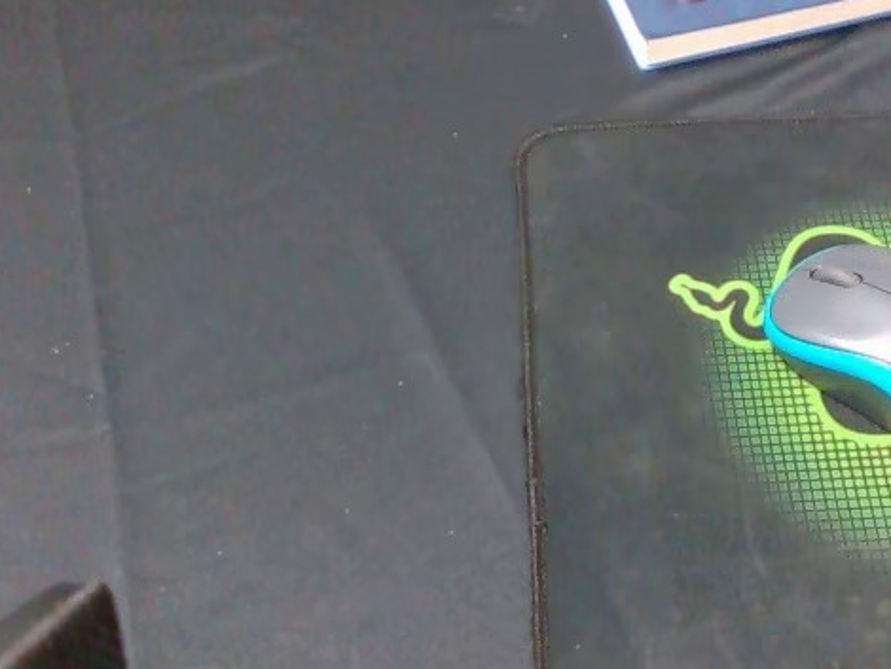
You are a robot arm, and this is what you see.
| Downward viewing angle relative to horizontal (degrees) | 56 |
